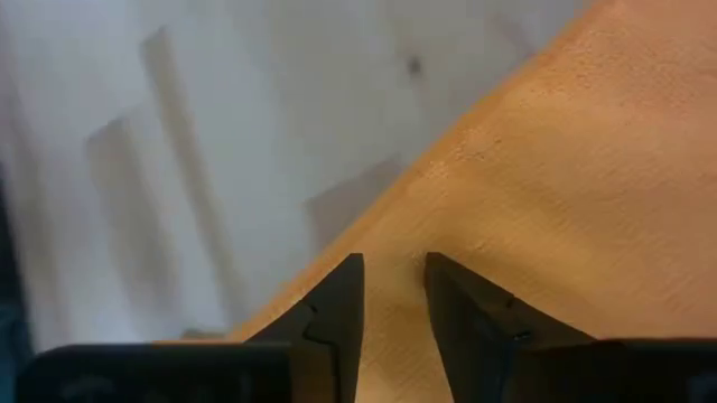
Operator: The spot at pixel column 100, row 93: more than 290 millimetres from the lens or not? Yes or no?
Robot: no
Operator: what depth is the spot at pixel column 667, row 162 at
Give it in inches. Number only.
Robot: 3.9
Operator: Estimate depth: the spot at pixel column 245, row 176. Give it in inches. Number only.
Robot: 5.4
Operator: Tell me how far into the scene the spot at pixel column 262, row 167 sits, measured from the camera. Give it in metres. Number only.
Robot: 0.137
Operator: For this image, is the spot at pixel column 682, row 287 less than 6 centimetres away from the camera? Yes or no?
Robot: no
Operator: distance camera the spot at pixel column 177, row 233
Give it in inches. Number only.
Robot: 5.7
